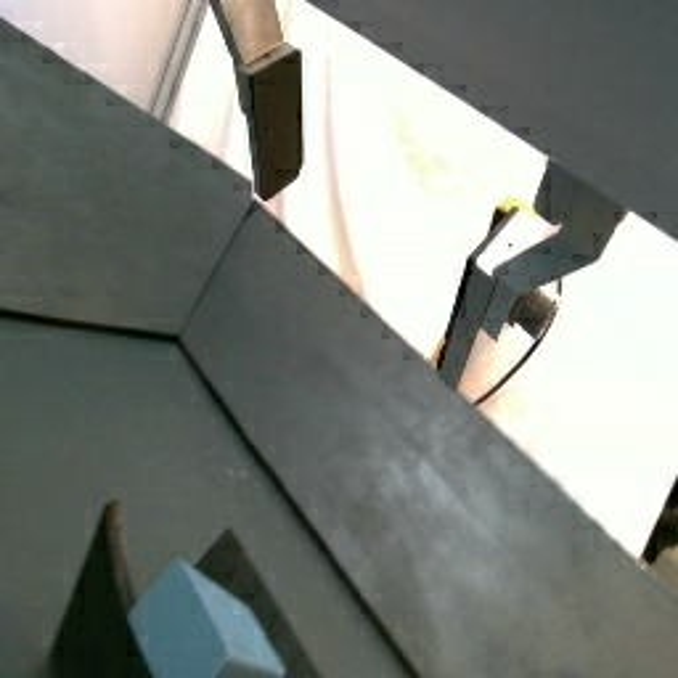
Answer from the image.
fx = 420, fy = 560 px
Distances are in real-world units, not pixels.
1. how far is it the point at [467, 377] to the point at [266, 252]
Taking depth into account, the point at [467, 377] and the point at [266, 252] are 12.0 inches apart.
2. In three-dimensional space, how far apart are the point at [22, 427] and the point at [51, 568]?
The point at [22, 427] and the point at [51, 568] sit about 3.8 inches from each other.
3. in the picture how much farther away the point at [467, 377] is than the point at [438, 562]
Along the optical axis, the point at [467, 377] is offset behind the point at [438, 562] by 7.2 inches.
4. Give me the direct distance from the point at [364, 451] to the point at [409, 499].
Taking depth into account, the point at [364, 451] and the point at [409, 499] are 2.3 inches apart.
